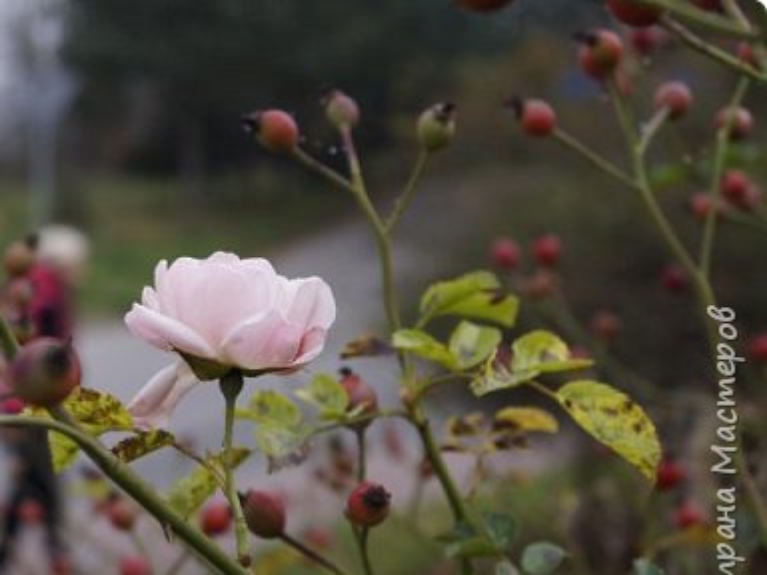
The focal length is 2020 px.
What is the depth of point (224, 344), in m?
0.547
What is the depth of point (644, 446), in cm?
59.6
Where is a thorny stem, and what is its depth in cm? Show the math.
Pixel: (228, 462)
Endpoints: (228, 374), (240, 564)
Size in pixels = √((240 − 228)² + (564 − 374)²) = 190 px
True size ≈ 5.2 cm
Depth = focal length × true size ÷ size in pixels = 2020 × 5.2 ÷ 190 = 55.3 cm
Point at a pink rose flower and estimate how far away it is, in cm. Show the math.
Pixel: (224, 324)
Endpoints: (150, 344), (330, 292)
Size in pixels = √((330 − 150)² + (344 − 292)²) = 187 px
True size ≈ 5.1 cm
Depth = focal length × true size ÷ size in pixels = 2020 × 5.1 ÷ 187 = 55.1 cm
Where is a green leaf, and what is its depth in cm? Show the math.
Pixel: (526, 362)
Endpoints: (472, 382), (568, 348)
Size in pixels = √((568 − 472)² + (382 − 348)²) = 102 px
True size ≈ 3.2 cm
Depth = focal length × true size ÷ size in pixels = 2020 × 3.2 ÷ 102 = 63.4 cm
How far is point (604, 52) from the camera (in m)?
0.710
